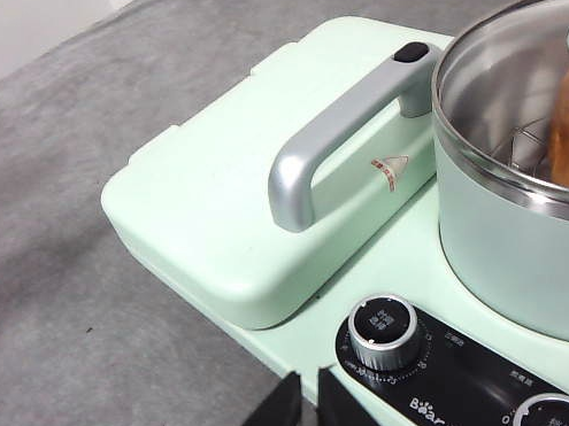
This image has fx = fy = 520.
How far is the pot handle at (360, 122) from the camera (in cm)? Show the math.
Actual size ~ 13.2 cm
Edges: (271, 209), (437, 49)
Apparent size = sqrt((437 - 271)**2 + (209 - 49)**2) = 231 px
Depth = focal length * actual size / apparent size = 520 * 13.2 / 231 = 29.7 cm
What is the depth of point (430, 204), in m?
0.314
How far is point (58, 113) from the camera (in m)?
0.613
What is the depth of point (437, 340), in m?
0.256
